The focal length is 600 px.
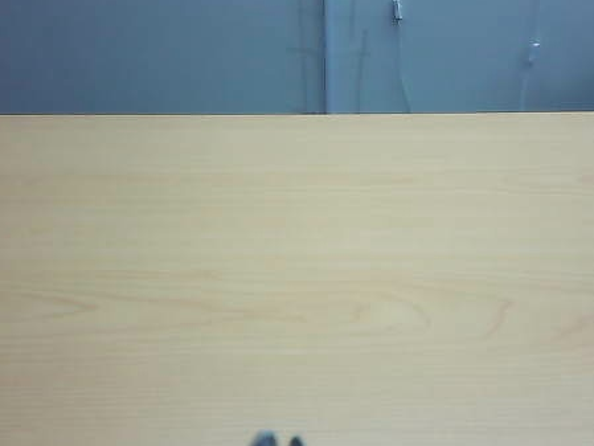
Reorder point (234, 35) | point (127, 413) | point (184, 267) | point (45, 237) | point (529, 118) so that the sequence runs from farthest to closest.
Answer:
point (234, 35) > point (529, 118) > point (45, 237) > point (184, 267) > point (127, 413)

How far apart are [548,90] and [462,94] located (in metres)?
0.26

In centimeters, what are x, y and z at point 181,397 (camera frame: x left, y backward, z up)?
(6.0, -32.3, -9.2)

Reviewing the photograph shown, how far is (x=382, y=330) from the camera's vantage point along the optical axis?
0.36 meters

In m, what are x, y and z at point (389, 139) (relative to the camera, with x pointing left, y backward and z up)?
(-0.098, -0.631, 0.089)

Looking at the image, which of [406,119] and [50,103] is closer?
[406,119]

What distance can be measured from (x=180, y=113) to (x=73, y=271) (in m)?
1.57

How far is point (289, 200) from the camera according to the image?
0.52m

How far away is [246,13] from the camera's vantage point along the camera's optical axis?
1.78 m

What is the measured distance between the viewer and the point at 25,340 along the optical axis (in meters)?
0.37

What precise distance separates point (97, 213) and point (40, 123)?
262 millimetres

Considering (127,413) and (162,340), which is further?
(162,340)

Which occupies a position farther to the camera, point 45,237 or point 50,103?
point 50,103

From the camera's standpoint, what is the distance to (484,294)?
0.39m

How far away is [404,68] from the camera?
1819mm

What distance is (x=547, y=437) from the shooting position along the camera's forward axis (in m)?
0.28

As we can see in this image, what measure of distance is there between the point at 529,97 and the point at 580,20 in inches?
9.96

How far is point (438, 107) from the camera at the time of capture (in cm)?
186.8

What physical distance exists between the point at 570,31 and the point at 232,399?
175.0cm

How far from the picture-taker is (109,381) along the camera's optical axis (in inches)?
13.24

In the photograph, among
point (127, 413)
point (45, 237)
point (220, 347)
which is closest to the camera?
point (127, 413)

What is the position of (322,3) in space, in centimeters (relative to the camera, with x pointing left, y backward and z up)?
(-7.4, -174.9, 64.1)
